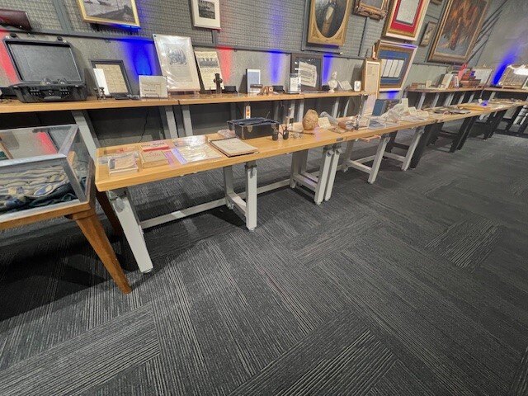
The wooden table leg at pixel (101, 247) sits 4.8 feet from the camera.
Along the camera's viewing axis, the small black box at pixel (253, 127) is 6.7 feet out.
Between point (78, 250) and the white metal table leg at pixel (131, 228), the one closer to the camera is the white metal table leg at pixel (131, 228).
The distance from the camera to the wooden tabletop at pixel (212, 163) is 5.3 feet.
Point (86, 265) sits 6.3 feet from the camera.
In this photo, of point (188, 289) and point (73, 20), the one closer to the camera is point (188, 289).
